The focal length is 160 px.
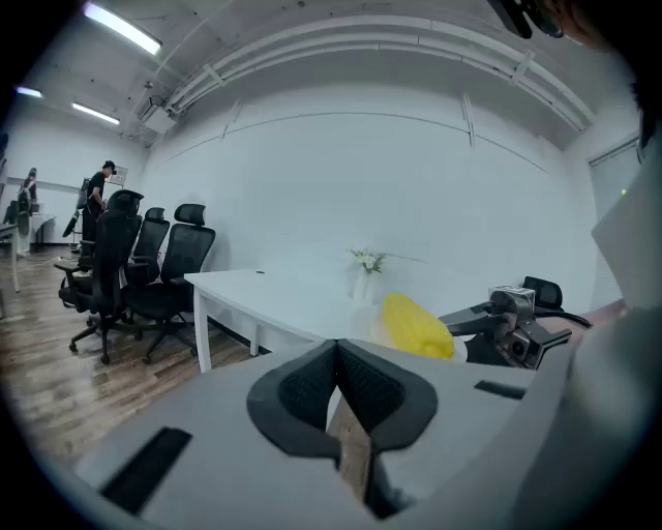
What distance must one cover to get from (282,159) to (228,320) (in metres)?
1.607

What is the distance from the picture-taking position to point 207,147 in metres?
1.427

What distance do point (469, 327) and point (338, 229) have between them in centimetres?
97.2

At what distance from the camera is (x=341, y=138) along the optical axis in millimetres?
1037

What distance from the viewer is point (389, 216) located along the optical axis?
98.6cm

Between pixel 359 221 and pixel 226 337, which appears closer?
pixel 359 221

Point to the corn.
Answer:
[416, 327]

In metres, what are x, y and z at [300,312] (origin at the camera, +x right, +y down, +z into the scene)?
(-0.129, 0.188, 0.599)

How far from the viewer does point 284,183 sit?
1.156 metres

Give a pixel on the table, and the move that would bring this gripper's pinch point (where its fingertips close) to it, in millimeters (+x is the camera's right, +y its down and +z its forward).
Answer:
[279,291], offset (-288, 87, 681)

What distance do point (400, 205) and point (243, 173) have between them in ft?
4.705

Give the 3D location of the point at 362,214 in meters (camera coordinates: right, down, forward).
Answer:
(0.201, -0.341, 1.026)

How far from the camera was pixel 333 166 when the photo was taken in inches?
41.73

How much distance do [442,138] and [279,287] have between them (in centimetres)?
158.4

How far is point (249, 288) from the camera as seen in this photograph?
0.722 metres

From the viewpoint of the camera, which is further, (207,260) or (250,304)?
(207,260)

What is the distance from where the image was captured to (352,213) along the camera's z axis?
1.041 metres

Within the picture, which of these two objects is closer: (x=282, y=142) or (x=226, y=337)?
(x=282, y=142)

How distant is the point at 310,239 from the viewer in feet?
3.658
